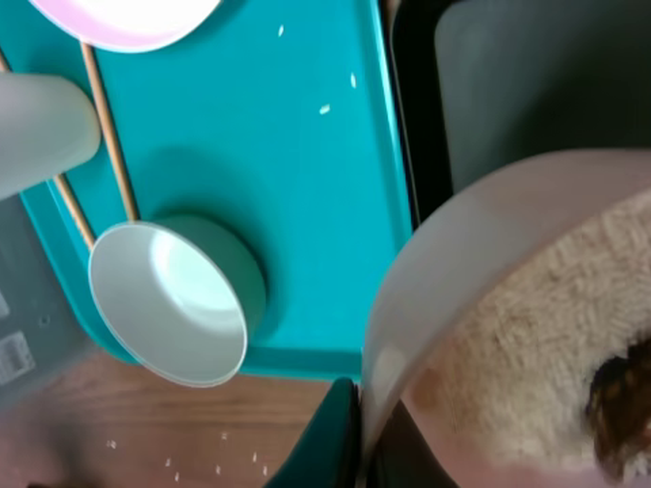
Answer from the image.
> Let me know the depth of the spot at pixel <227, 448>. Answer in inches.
16.4 inches
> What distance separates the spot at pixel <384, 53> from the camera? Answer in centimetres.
20.3 centimetres
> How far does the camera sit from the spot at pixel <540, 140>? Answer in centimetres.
20.0 centimetres
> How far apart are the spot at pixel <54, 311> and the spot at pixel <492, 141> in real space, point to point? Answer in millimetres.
361 millimetres
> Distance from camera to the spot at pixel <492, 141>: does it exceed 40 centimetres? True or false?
false
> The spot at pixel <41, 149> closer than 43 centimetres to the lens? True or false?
true
